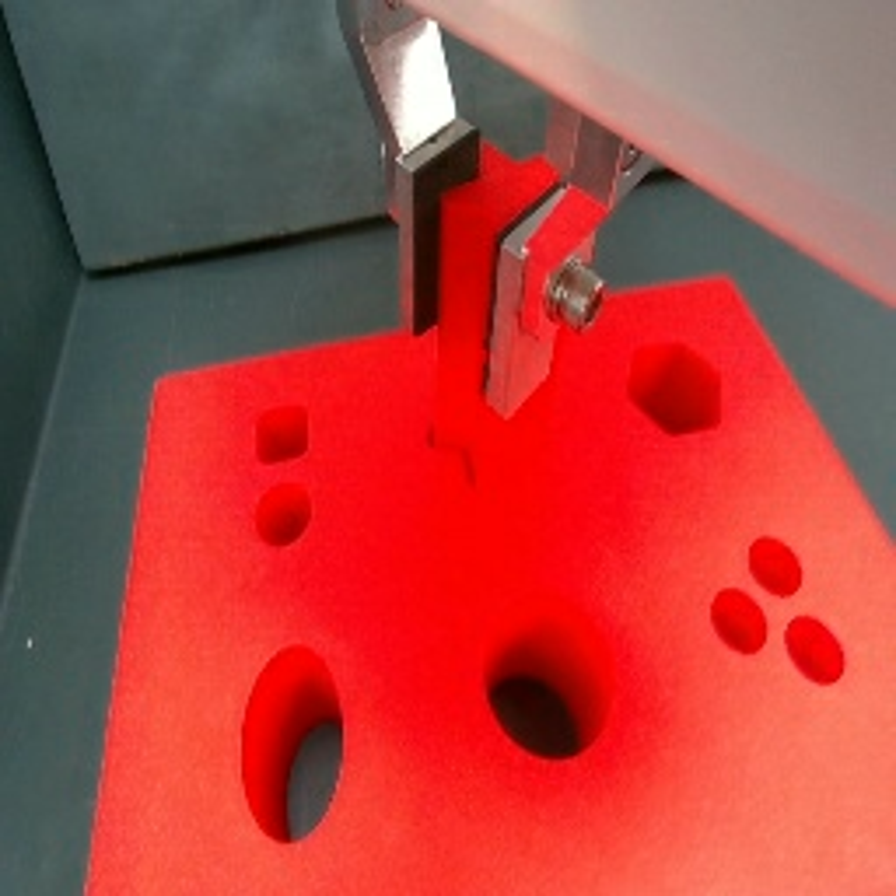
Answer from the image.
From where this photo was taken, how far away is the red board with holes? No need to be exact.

15 centimetres

